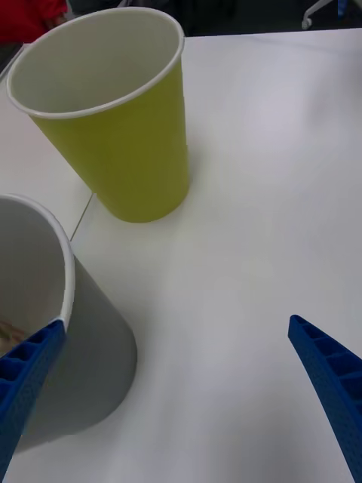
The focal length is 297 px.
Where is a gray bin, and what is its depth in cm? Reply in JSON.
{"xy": [74, 363], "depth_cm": 21.3}
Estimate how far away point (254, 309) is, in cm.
38.6
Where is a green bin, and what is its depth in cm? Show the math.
Location: (131, 143)
Opposite edges: (31, 119), (184, 113)
Size in the image = √((184 − 31)² + (119 − 113)²) = 153 px
Real size ≈ 17.5 cm
Depth = focal length × real size / size in the image = 297 × 17.5 / 153 = 34.0 cm
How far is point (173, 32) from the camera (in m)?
0.335
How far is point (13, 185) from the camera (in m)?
0.580
